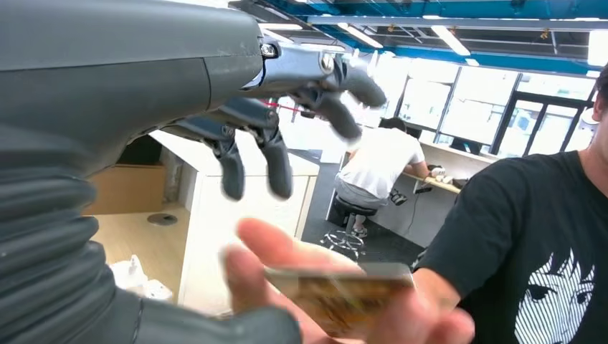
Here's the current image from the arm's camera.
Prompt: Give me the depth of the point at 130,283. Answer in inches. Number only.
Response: 15

